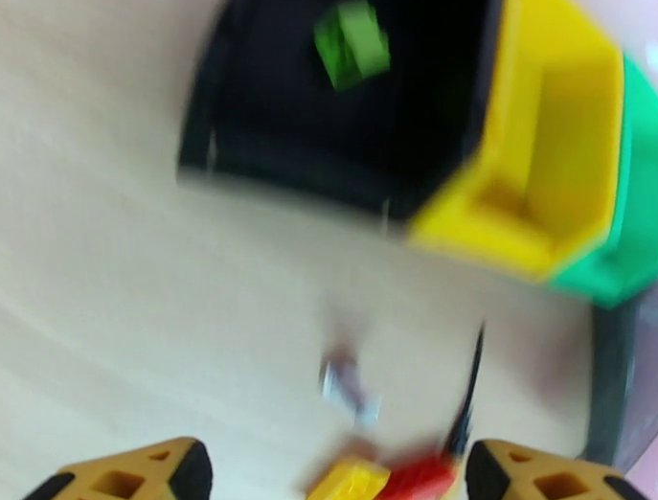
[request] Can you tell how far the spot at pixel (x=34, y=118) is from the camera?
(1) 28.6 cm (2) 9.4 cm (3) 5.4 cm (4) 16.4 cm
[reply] 4
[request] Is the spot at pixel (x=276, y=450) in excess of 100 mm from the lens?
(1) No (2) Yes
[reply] 2
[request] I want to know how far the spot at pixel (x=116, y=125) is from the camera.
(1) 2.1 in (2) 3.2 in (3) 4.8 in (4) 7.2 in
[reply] 4
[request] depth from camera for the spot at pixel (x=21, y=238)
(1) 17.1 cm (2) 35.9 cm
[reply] 1
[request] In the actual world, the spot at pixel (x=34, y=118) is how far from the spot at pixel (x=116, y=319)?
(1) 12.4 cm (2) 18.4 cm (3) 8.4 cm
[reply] 1
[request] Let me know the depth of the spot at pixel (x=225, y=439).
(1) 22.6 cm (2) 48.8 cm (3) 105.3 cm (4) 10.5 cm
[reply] 1
